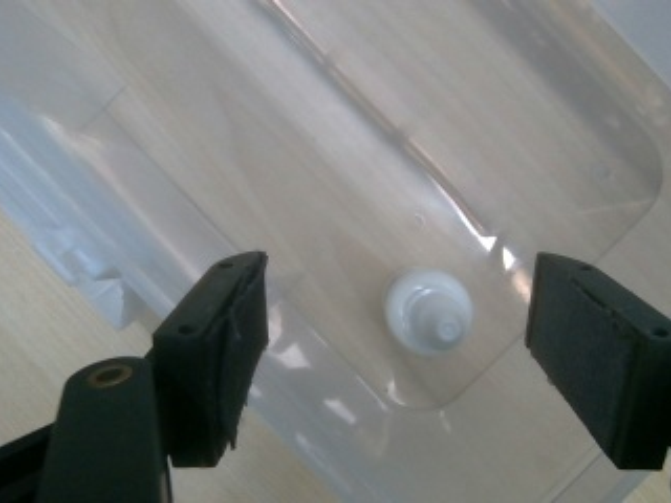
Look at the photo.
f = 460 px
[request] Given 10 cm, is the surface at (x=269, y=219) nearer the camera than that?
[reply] No
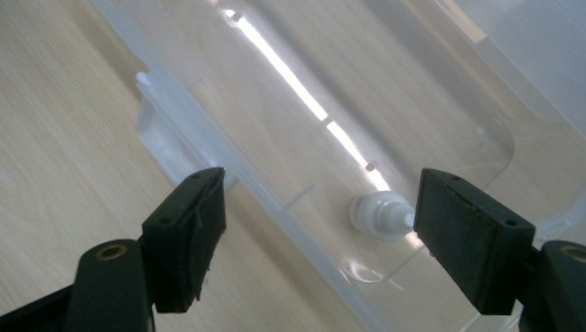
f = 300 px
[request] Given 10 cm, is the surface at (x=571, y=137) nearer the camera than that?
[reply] No
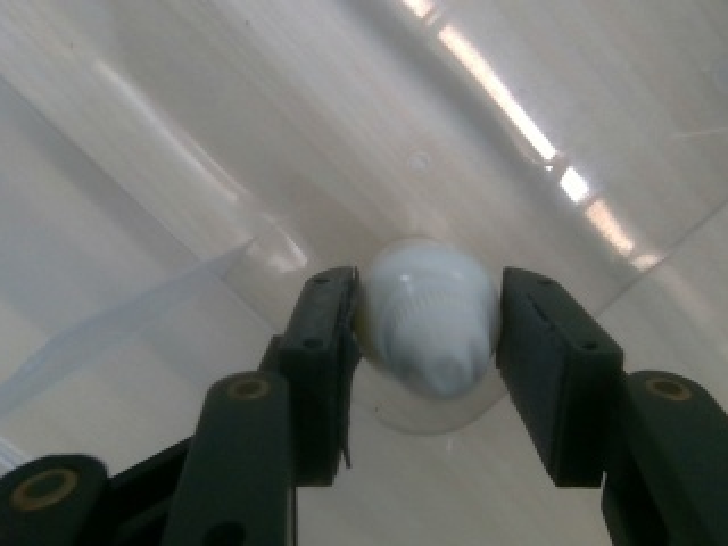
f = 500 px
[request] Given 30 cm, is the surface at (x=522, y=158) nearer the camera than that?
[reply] Yes
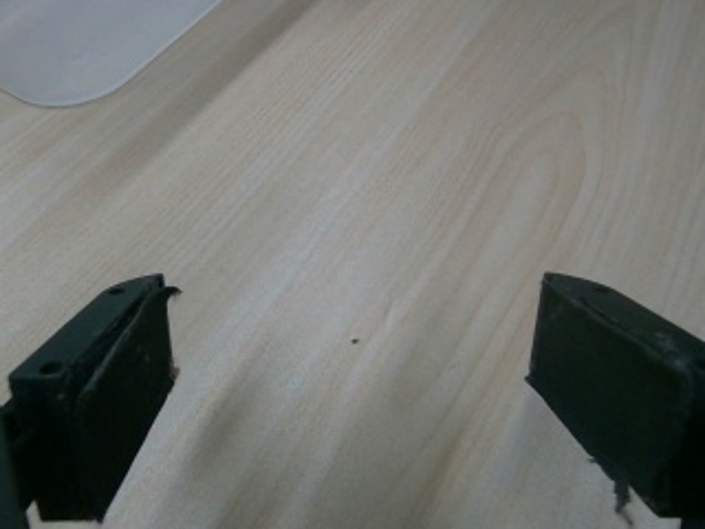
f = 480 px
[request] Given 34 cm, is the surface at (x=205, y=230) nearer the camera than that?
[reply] Yes
